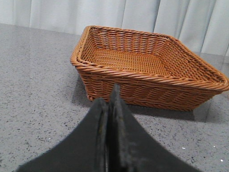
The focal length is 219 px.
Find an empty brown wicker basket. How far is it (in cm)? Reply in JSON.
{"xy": [146, 83], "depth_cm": 30.2}
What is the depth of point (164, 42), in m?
0.604
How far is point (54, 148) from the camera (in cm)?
6.7
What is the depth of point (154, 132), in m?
0.292
